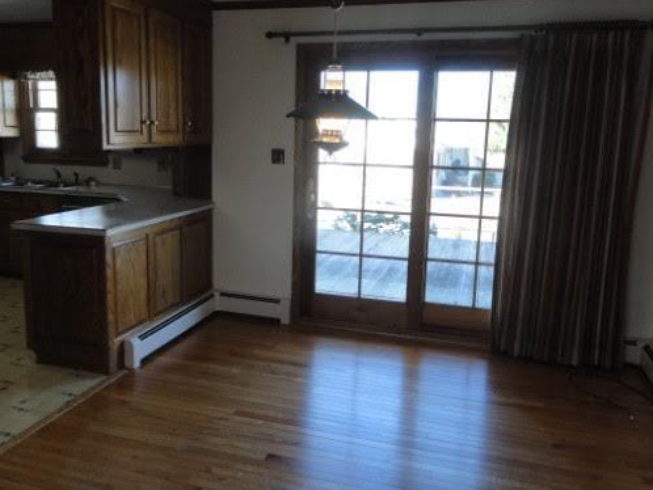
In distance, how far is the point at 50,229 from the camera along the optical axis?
3322 millimetres

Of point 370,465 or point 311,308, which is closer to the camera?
point 370,465

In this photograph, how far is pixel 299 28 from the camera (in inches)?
162

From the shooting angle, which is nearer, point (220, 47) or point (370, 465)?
point (370, 465)

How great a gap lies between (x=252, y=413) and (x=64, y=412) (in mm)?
977

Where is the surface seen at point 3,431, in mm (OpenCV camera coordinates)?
(-1567, 906, 2778)

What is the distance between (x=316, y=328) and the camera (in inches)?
176

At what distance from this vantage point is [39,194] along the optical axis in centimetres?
507

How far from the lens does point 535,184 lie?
12.3ft

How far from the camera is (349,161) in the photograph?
4.25m

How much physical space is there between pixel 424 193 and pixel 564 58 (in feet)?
3.93

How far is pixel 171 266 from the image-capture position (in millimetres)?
4039

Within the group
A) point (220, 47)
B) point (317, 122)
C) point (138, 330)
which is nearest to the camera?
point (317, 122)

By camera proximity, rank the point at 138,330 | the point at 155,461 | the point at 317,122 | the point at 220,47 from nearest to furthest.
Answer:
the point at 317,122 < the point at 155,461 < the point at 138,330 < the point at 220,47

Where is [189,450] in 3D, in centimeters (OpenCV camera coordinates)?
(-64, 96, 274)

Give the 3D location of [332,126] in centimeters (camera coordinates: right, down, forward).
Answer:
(2, -43, 212)

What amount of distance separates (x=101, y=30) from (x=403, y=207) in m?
2.28

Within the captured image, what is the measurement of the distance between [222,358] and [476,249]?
6.21ft

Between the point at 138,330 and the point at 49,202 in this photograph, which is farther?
the point at 49,202

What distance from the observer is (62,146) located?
3270 mm

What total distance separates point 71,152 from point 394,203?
2.18 m

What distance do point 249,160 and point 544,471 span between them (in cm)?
285

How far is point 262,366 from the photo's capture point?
3.73m
